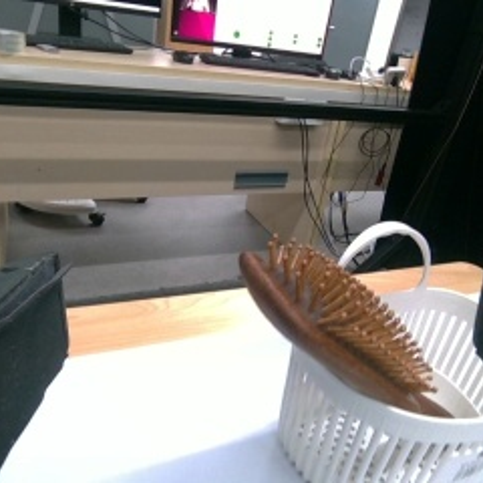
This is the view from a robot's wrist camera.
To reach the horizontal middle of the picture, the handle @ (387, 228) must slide left.
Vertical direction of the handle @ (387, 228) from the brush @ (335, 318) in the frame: up
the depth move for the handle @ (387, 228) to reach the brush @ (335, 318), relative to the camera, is closer
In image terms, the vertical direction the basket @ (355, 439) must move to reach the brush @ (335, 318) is up.
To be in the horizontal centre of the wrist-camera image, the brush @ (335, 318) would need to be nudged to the left.
